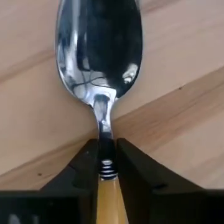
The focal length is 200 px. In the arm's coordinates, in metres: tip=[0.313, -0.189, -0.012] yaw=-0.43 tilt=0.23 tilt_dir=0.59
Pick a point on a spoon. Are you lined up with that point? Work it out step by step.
Spoon: at (99, 43)
Where the gripper would land: (106, 148)
Gap right in the picture ≈ -0.007 m
Gap up in the picture ≈ 0.053 m
Picture right, in the arm's axes = (cos(yaw), sin(yaw)) = (cos(-0.43), sin(-0.43)) = (0.909, -0.417)
Picture up, in the arm's axes = (-sin(yaw), cos(yaw)) = (0.417, 0.909)
Move = gap right × picture right + gap up × picture up = -0.007 × (0.909, -0.417) + 0.053 × (0.417, 0.909) = (0.016, 0.051) m
Target = tip + move = (0.313, -0.189) + (0.016, 0.051) = (0.329, -0.138) m
Distance to move = √(0.016² + 0.051²) = 0.053 m
Lined up (within 0.02 m)? 0.053 ≥ 0.02, so no
